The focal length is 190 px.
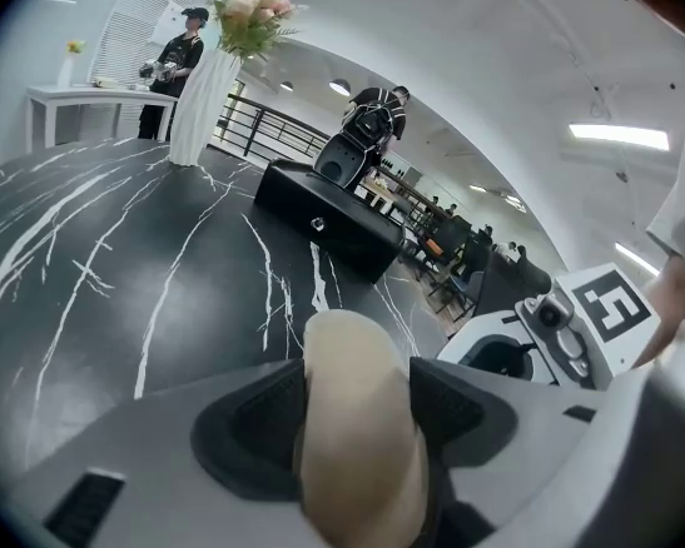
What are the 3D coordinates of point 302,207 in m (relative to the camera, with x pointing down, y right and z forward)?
(-0.103, -0.062, 0.278)

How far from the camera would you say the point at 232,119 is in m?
2.919

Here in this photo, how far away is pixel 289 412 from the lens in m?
0.071

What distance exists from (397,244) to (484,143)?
134.79 inches

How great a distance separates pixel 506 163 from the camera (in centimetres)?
216.3

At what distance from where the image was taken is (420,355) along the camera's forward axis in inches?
8.44

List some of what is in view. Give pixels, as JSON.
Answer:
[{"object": "case", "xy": [357, 452]}]

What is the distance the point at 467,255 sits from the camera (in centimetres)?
212.2

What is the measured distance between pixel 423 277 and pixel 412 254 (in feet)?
1.494

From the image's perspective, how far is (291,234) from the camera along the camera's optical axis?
283 millimetres

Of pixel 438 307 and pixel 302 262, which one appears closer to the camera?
pixel 302 262

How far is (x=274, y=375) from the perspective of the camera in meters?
0.068

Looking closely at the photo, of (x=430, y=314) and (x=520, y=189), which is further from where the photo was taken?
(x=520, y=189)

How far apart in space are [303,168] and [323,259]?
20.0cm

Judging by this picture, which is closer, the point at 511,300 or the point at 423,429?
the point at 423,429

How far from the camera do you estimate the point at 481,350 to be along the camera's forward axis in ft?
0.407

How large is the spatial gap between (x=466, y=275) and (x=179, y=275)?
2.623m

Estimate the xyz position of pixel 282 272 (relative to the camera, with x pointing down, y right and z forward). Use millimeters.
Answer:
(-2, -69, 211)
